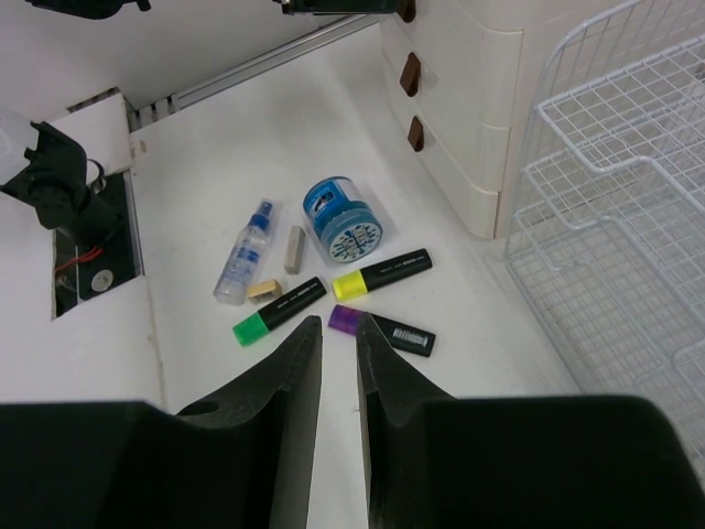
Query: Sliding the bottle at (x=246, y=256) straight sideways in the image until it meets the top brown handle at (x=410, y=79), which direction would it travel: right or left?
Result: Right
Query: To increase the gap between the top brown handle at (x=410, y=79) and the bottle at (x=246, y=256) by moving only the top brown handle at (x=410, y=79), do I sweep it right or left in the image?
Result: Right
